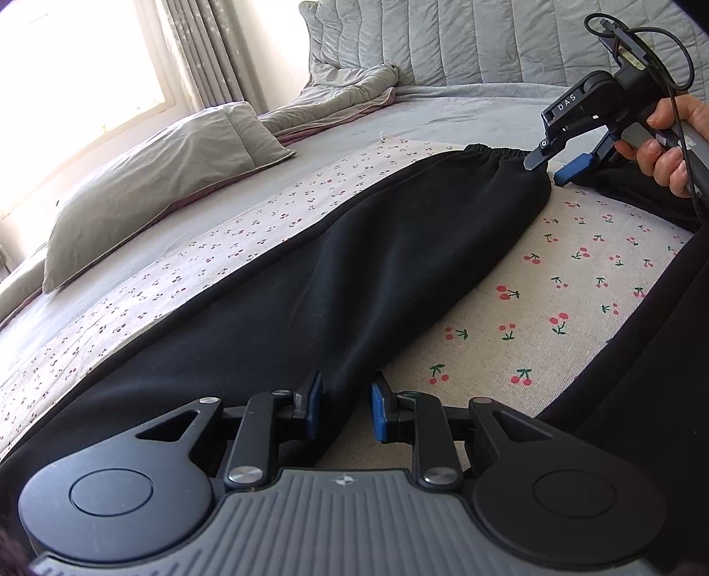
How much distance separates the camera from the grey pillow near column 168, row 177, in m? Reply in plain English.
Looks like 0.606 m.
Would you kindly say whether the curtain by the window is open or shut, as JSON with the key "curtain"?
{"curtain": "open"}
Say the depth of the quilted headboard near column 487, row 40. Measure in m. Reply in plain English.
The depth is 0.677 m.
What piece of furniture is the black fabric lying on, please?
A bed
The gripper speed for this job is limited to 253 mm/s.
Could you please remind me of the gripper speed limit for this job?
253 mm/s
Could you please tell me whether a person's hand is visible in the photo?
Yes, a hand is visible at the right edge.
